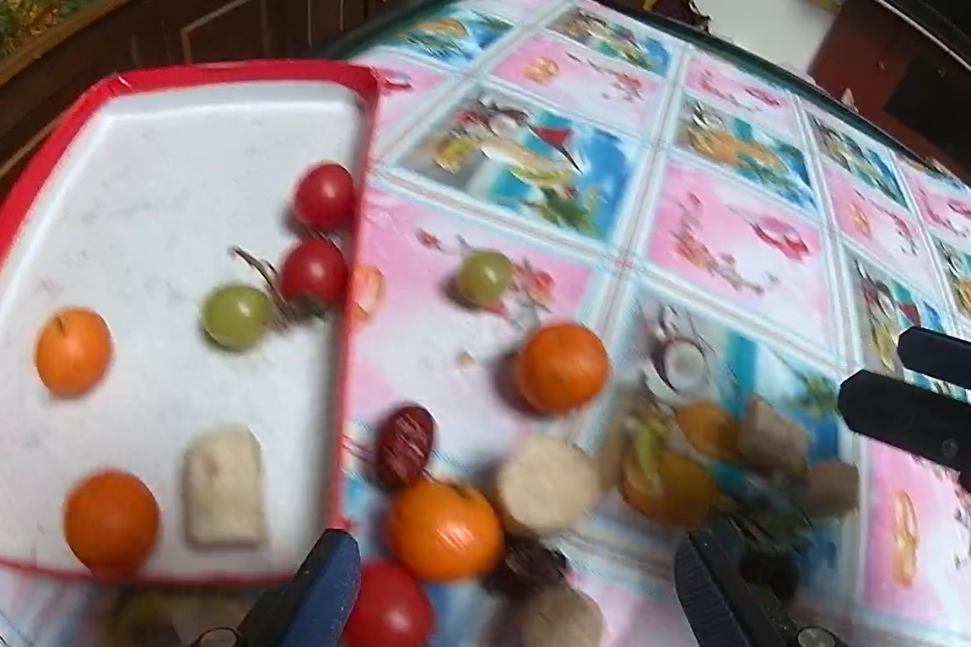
Planning a pinch grasp on the orange seen at [563, 365]: how wide is it?
A) 1.4 inches
B) 2.2 inches
C) 0.9 inches
D) 0.5 inches
-> A
What distance is the orange seen at [563, 365] from the camera at?
A) 3.5 inches
B) 7.2 inches
-> B
